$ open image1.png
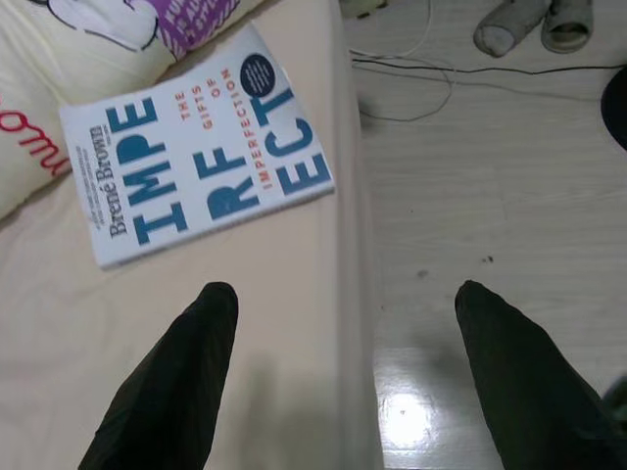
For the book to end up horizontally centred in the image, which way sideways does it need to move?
right
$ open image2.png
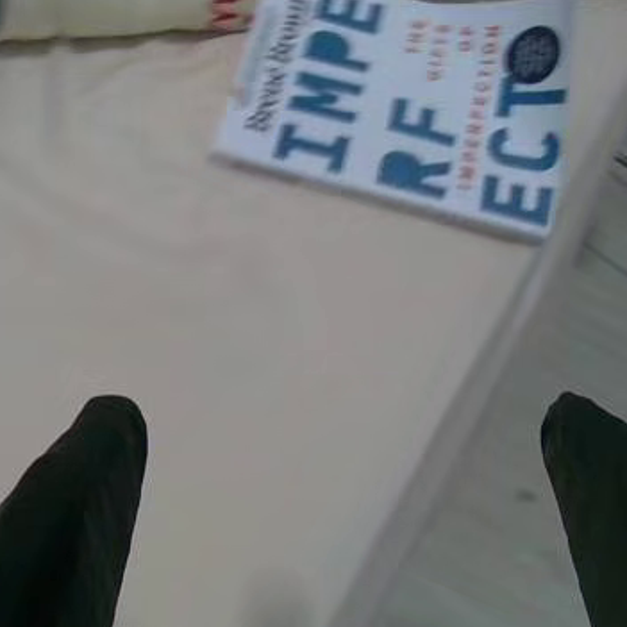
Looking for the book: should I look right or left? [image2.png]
right
